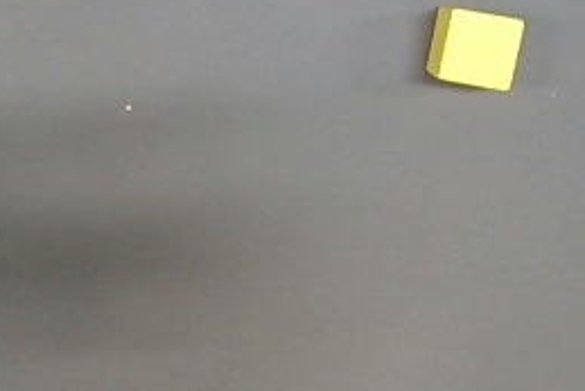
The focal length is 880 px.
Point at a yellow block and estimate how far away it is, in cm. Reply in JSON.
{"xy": [475, 46], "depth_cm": 58.8}
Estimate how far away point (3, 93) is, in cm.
65.0
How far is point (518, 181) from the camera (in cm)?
65.0
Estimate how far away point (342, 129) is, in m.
0.647
